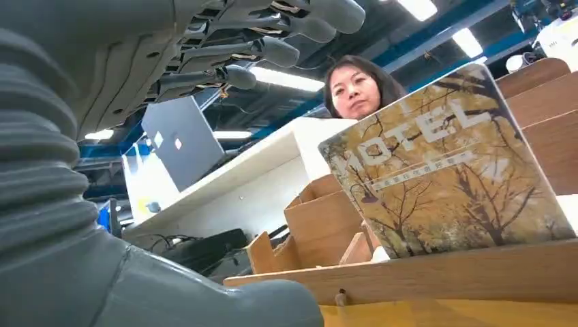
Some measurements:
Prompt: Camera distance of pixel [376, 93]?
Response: about 1043 mm

